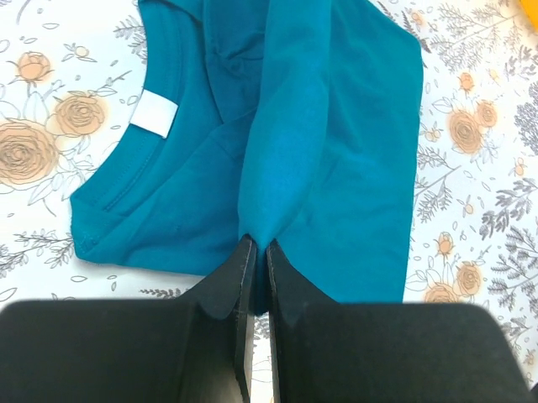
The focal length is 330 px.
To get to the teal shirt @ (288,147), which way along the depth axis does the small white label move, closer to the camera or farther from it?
closer
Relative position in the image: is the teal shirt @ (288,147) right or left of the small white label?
right
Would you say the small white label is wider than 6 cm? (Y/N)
N
